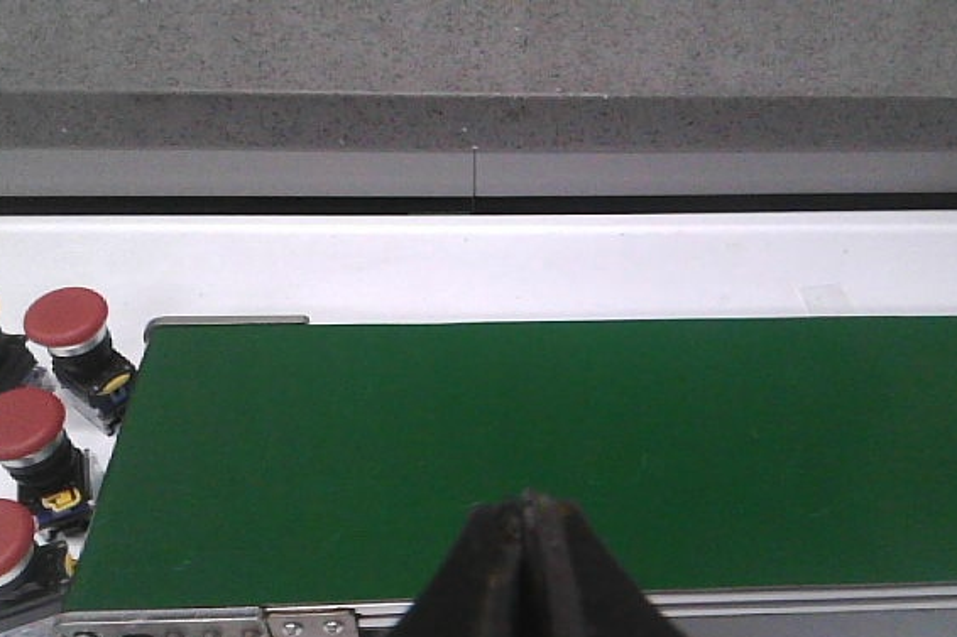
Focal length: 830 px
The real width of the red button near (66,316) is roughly 3.7 cm.
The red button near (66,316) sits 40.2 cm from the camera.
